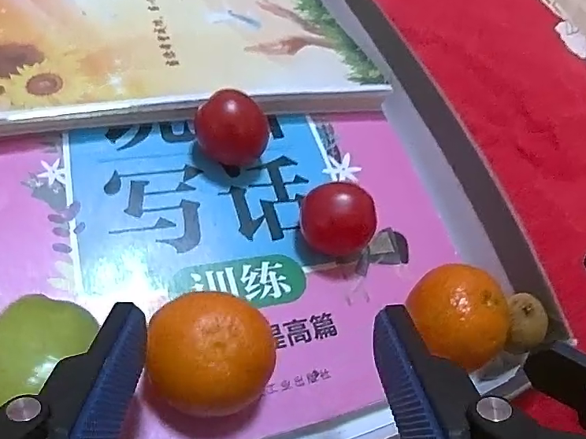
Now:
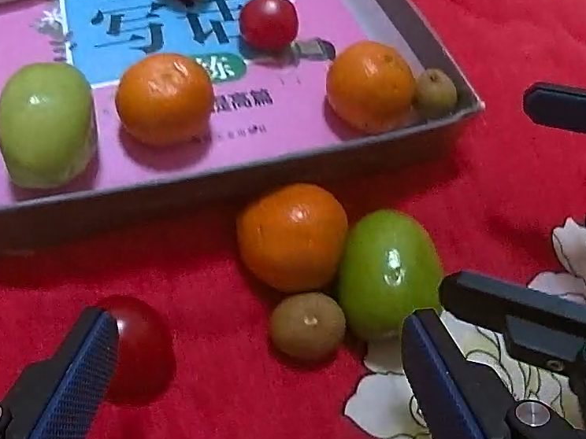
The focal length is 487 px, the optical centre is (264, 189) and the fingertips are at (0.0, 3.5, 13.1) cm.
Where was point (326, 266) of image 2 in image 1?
out of view
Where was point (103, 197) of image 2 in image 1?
out of view
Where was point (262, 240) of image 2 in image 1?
out of view
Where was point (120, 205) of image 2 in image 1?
out of view
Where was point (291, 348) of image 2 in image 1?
out of view
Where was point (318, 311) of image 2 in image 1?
out of view
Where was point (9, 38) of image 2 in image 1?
out of view
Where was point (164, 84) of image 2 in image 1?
[210, 345]
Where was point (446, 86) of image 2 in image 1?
[538, 316]
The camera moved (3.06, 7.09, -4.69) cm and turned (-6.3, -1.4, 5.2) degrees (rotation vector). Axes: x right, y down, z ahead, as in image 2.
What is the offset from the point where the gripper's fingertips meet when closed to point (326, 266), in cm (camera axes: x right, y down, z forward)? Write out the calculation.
In image 1: out of view, so can't triangulate
Depth by eye ~ 17.0 cm
Right of the camera = (x - centre x) * depth / focal length = (326 - 264) * 17.0 / 487 = 2.2 cm
Down from the camera = (y - centre y) * depth / focal length = (266 - 189) * 17.0 / 487 = 2.7 cm
Offset = (right, down, depth) - fingertips = (2.2, 2.7, 17.0) - (0.0, 3.5, 13.1) = (2.2, -0.8, 3.9) cm
Between the fingers? no
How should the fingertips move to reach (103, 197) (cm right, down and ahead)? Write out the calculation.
In image 1: out of view, so can't triangulate
Depth by eye ~ 14.9 cm
Right of the camera ~ -5.1 cm
Down from the camera ~ 0.3 cm
Offset = (right, down, depth) - fingertips = (-5.1, 0.3, 14.9) - (0.0, 3.5, 13.1) = (-5.1, -3.2, 1.8) cm
Between the fingers? no
